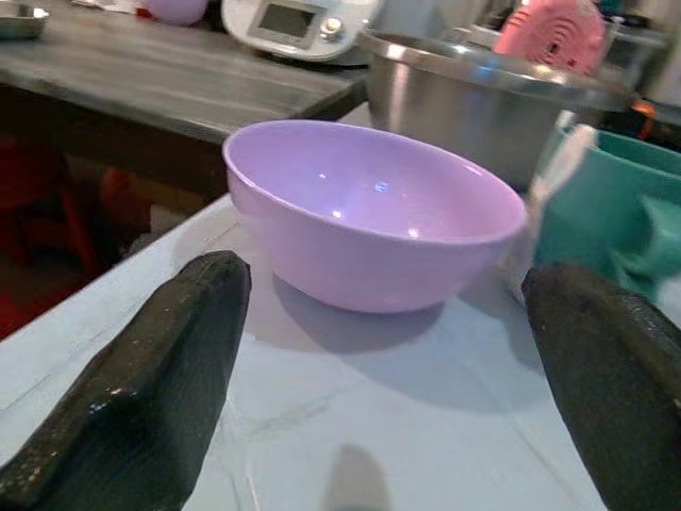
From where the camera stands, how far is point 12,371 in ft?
0.498

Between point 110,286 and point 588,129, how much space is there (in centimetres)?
23.4

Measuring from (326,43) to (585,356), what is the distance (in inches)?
29.33

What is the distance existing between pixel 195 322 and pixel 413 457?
0.374ft

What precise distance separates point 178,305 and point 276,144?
18.1cm

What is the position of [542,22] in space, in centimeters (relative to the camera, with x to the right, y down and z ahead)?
(25.2, -28.2, 53.8)

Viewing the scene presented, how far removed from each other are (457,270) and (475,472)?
0.237ft

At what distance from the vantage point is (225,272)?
8.5 cm

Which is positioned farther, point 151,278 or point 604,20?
point 604,20

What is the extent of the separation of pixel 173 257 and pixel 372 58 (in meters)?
0.297

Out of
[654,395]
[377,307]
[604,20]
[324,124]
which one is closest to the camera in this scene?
[654,395]

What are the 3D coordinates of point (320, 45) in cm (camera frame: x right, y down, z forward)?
(-3.3, -34.2, 72.5)

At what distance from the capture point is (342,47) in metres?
0.716

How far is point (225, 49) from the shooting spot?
781 mm

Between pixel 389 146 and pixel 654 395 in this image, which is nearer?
pixel 654 395

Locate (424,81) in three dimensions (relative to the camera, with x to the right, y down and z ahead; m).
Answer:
(0.072, -0.143, 0.369)

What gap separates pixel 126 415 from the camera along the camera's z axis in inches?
2.20

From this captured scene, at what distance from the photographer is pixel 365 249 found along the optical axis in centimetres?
15.3

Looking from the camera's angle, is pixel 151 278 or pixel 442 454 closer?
pixel 442 454

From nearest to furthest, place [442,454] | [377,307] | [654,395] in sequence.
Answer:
[654,395]
[442,454]
[377,307]

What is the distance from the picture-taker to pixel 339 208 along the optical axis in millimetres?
272

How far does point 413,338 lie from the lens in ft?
0.678

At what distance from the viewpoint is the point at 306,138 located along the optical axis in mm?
253
